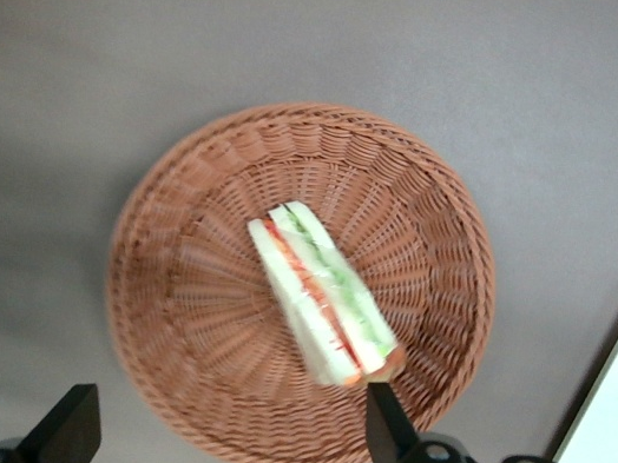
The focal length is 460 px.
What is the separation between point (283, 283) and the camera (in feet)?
1.045

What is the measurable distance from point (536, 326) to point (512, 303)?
0.108 ft

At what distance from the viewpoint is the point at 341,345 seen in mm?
279

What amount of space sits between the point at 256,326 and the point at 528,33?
32.3 centimetres

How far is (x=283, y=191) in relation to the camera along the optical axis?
371 millimetres

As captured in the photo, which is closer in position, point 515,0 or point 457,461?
point 457,461

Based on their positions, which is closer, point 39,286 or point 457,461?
point 457,461

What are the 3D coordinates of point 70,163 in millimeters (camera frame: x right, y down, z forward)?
(-196, -56, 367)

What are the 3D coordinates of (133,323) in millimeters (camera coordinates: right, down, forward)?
(-138, 72, 353)

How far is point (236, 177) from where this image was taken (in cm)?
36.6

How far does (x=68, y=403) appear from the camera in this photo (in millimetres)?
125

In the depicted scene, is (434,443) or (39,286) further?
(39,286)

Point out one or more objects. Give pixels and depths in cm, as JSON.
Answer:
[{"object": "sandwich", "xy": [324, 298], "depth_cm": 29.8}]

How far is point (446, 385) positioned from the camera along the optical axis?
36.5cm

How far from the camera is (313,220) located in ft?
1.145

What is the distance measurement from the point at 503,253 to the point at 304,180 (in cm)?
18.5

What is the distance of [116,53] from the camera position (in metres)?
0.353

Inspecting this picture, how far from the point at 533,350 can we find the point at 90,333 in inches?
15.75
